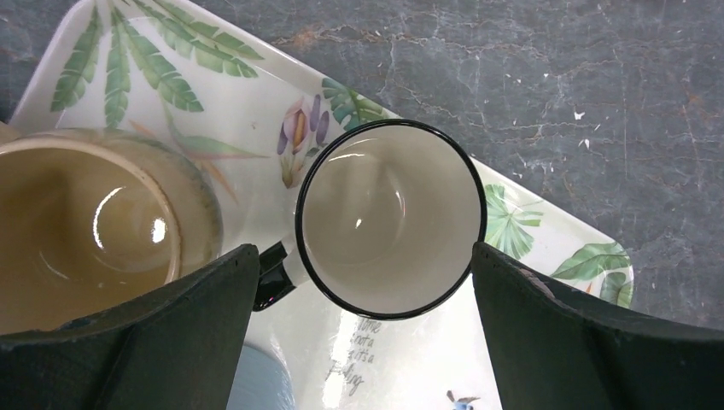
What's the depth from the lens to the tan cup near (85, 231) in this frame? 20.5 centimeters.
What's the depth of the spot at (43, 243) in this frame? 18.1 centimeters.
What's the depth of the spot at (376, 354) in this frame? 26.8 centimeters.
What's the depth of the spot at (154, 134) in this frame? 22.0 centimeters.
